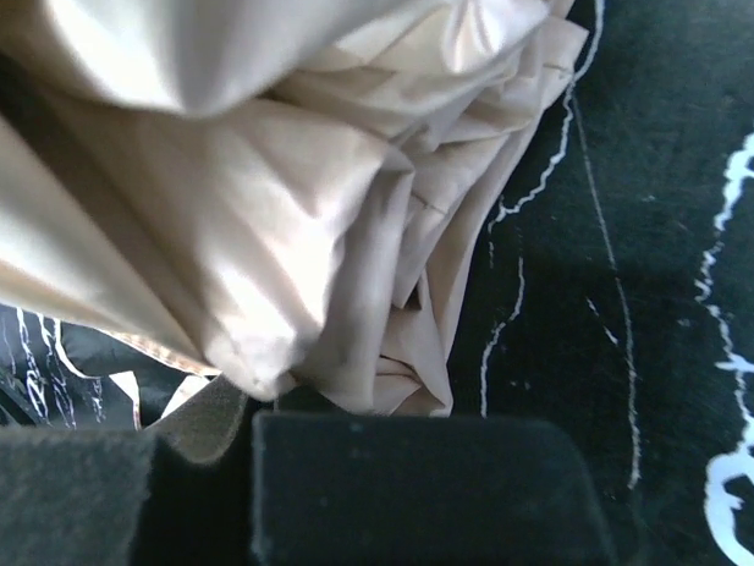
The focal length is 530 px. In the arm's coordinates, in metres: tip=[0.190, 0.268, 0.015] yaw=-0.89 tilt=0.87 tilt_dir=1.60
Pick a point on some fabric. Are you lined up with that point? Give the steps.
Fabric: pixel (205, 165)
Where the gripper would land if lowered straight down: (288, 331)
Gap right in the picture ≈ 0.024 m (measured parallel to the ground, though from here the point appears left of the landing spot)
Gap up in the picture ≈ 0.057 m
Picture right, in the arm's axes = (cos(yaw), sin(yaw)) = (cos(-0.89), sin(-0.89)) = (0.629, -0.777)
Picture up, in the arm's axes = (-sin(yaw), cos(yaw)) = (0.777, 0.629)
Move = gap right × picture right + gap up × picture up = 0.024 × (0.629, -0.777) + 0.057 × (0.777, 0.629) = (0.059, 0.017) m
Target = tip + move = (0.190, 0.268) + (0.059, 0.017) = (0.249, 0.285) m
Distance to move = √(0.059² + 0.017²) = 0.061 m
Lined up (within 0.02 m)? 0.061 ≥ 0.02, so no
